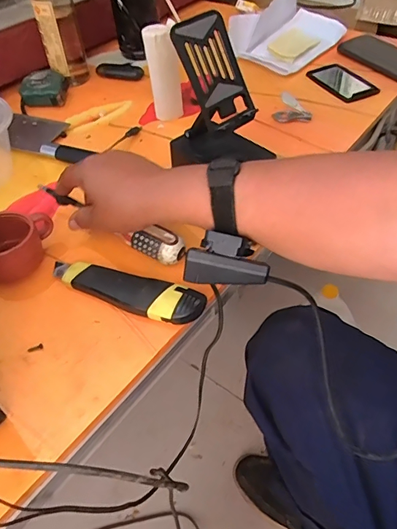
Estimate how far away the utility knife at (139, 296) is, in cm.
40.3
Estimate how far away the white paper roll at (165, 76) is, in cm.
59.6
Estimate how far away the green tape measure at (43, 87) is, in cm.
68.0
